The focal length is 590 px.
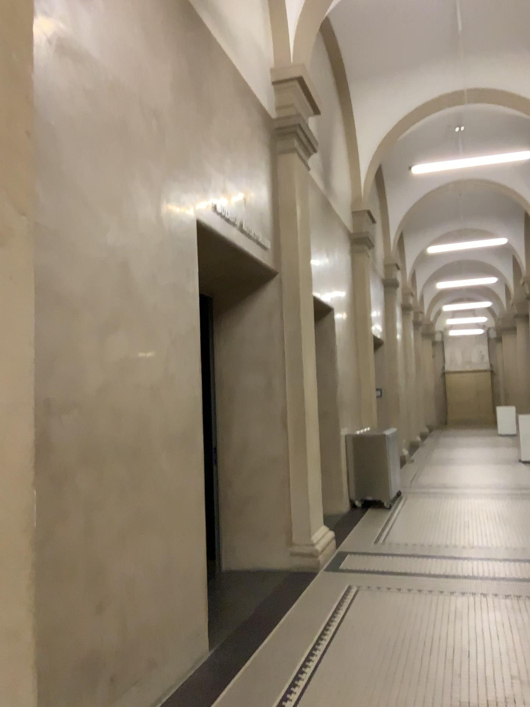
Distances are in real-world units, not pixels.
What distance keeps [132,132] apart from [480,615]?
148 inches

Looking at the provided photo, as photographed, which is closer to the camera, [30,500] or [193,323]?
[30,500]

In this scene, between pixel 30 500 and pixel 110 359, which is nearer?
pixel 30 500

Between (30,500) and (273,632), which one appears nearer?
(30,500)

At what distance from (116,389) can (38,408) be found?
556 millimetres

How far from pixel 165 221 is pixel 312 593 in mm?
3011

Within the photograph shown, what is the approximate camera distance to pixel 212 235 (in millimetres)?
4238

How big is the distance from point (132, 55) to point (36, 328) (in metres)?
1.76

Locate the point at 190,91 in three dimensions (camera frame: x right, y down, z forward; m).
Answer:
(-0.51, -1.75, 3.99)

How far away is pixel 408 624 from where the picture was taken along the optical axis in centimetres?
391

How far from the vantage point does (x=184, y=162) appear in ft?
12.5

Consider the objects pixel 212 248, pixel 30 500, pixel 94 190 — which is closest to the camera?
pixel 30 500

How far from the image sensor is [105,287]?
284 centimetres

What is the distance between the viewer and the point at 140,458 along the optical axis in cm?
306

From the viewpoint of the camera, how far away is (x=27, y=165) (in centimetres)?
181

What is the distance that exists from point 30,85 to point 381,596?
13.2 feet

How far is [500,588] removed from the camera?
4.55 meters

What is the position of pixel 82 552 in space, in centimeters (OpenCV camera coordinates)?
(-79, 87, 256)

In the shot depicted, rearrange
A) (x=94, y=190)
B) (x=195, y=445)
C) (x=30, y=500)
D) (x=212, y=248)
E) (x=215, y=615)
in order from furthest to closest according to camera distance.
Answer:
(x=212, y=248) → (x=215, y=615) → (x=195, y=445) → (x=94, y=190) → (x=30, y=500)

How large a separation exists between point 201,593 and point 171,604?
40 cm

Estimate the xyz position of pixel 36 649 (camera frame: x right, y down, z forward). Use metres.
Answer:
(-0.68, 0.88, 1.76)

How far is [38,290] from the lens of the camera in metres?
2.39

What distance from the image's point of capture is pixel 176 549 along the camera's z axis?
11.0 feet
